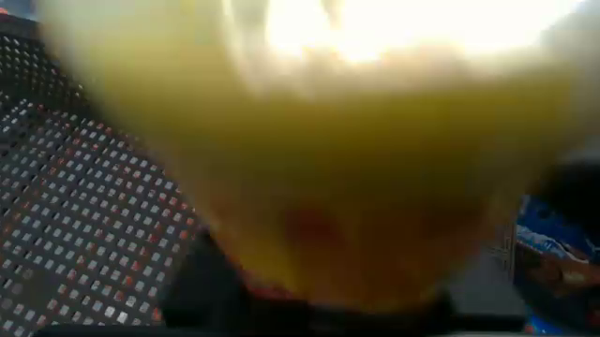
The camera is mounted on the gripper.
The camera sees the surface at [573, 272] at a depth of 40 centimetres.
The camera sees the surface at [542, 221] at a depth of 43 centimetres.
The camera sees the surface at [534, 299] at a depth of 43 centimetres.
The surface at [534, 299] and the surface at [562, 250] sit about 8 centimetres from each other.
The surface at [569, 322] lies at roughly 42 centimetres from the camera.
The camera depth at the surface at [559, 224] is 42 centimetres.
The photo places the surface at [565, 214] at a depth of 42 centimetres.
The surface at [562, 250] lies at roughly 40 centimetres from the camera.
